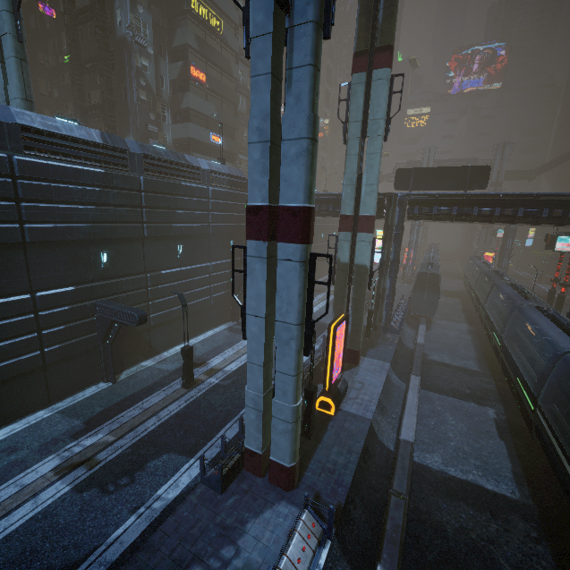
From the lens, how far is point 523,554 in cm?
992

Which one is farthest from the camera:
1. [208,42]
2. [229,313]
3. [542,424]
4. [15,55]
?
[208,42]

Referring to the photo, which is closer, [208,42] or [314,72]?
[314,72]

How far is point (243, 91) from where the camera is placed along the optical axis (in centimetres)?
4337

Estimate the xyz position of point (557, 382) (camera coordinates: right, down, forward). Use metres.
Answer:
(11.68, 4.18, 12.31)

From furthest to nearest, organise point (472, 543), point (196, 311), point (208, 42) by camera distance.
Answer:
point (208, 42) > point (196, 311) > point (472, 543)

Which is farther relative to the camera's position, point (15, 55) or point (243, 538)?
point (15, 55)

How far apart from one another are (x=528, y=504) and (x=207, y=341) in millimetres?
20114

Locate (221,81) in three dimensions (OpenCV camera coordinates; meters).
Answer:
(-7.80, -24.84, 34.93)

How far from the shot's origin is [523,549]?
33.0 feet

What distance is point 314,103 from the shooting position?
7.75 m

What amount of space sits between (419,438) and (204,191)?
21260mm

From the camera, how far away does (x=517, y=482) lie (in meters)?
12.7

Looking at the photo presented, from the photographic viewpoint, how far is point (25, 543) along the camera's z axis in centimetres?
863

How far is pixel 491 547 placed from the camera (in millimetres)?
10098

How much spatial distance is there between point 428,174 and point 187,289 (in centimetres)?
2402

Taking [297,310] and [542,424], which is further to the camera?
[542,424]

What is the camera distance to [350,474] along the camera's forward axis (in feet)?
37.6

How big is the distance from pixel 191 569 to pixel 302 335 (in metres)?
7.35

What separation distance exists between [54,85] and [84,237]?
30172 millimetres

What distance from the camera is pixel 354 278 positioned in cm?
1881

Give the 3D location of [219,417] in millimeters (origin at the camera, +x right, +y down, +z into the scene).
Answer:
(-3288, 6631, 14347)

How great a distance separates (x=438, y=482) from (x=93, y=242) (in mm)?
20481
